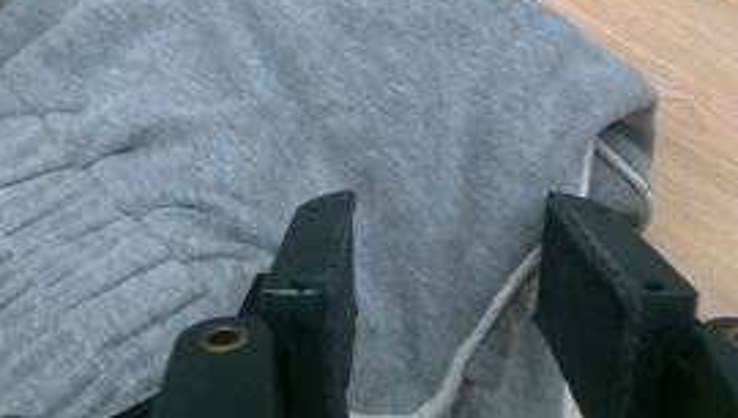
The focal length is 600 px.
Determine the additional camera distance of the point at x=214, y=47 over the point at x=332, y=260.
My estimate is 3.6 inches.

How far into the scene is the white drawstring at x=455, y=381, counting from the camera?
About 4.0 inches.

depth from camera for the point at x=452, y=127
Somewhere near 5.0 inches.

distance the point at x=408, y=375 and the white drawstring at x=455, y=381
Roughly 0.4 inches.

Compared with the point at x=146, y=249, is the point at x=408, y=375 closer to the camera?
yes

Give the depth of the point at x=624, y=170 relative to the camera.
5.5 inches or so.

